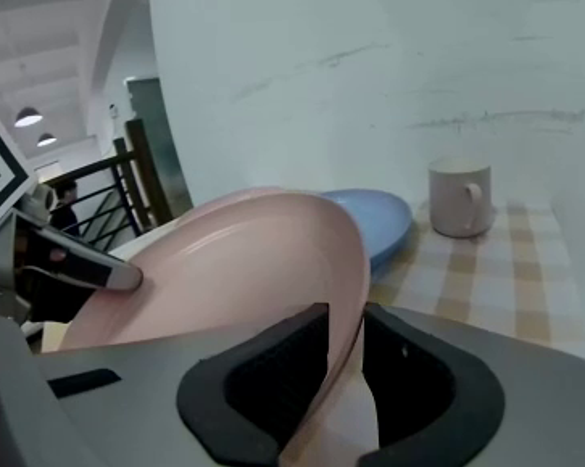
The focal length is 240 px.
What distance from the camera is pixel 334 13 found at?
34.1 centimetres

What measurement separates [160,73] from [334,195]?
3.667 feet

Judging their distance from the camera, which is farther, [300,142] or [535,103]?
[300,142]

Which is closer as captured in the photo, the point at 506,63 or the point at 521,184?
the point at 506,63

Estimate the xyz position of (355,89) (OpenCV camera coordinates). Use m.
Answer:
(0.112, -0.271, 0.395)

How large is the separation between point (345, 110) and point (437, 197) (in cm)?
27.2

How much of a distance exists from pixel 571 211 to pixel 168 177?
198.77 inches

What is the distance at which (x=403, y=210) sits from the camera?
0.317 m

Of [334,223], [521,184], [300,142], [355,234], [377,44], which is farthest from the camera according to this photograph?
[300,142]

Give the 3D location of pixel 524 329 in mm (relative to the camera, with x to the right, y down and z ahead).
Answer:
(178, 88, 140)

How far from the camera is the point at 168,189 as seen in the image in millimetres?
4400

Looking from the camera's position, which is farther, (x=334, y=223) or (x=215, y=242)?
(x=215, y=242)

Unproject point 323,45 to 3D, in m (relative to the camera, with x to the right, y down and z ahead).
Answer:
(0.047, -0.371, 0.394)

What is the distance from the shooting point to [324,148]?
512 millimetres

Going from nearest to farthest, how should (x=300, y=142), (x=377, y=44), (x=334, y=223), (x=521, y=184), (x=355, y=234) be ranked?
(x=355, y=234), (x=334, y=223), (x=521, y=184), (x=377, y=44), (x=300, y=142)

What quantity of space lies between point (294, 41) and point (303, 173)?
0.312 metres

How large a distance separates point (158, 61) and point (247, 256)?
1253 mm

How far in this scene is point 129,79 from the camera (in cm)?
343.6

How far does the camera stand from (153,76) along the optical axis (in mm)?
3637

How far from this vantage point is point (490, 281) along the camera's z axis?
0.195m

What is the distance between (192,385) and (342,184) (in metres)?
0.503

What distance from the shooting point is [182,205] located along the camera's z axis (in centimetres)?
417.9

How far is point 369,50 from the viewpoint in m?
0.338
